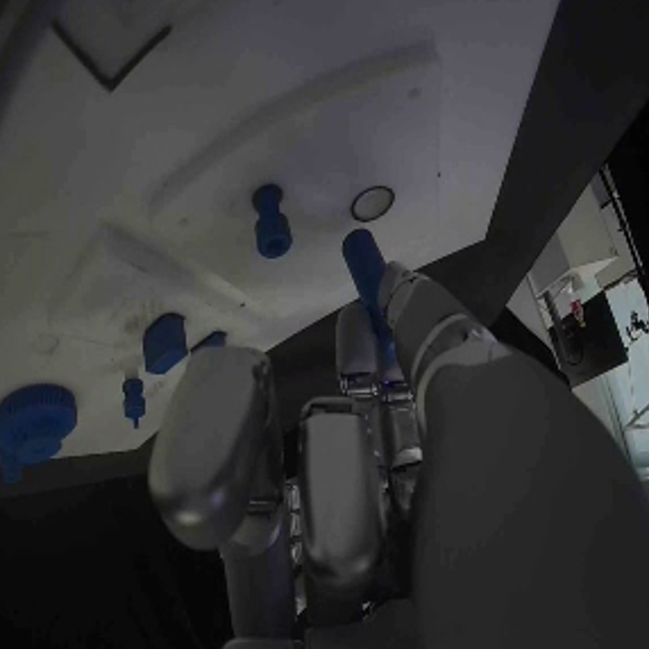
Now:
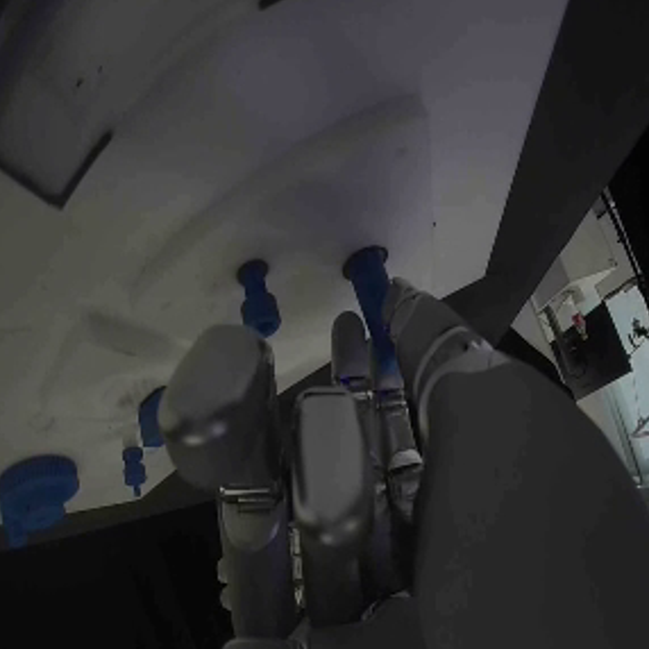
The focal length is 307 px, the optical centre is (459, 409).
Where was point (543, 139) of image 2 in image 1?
[545, 101]
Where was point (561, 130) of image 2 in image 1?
[562, 95]
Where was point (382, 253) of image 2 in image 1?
[389, 194]
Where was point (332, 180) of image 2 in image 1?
[349, 115]
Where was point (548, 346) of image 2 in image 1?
[545, 331]
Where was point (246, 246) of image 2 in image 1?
[263, 170]
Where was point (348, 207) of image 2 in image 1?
[361, 144]
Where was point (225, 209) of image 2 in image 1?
[250, 130]
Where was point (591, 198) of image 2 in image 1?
[591, 170]
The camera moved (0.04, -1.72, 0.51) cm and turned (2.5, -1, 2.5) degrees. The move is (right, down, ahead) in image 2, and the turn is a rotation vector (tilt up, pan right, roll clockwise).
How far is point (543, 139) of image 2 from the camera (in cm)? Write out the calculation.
Same point in image 1: (545, 101)
Lens distortion: too large to triangulate
Estimated depth ≈ 11.3 cm
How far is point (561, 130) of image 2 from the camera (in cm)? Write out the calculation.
Same point in image 1: (562, 95)
Lens distortion: too large to triangulate
Estimated depth ≈ 11.1 cm
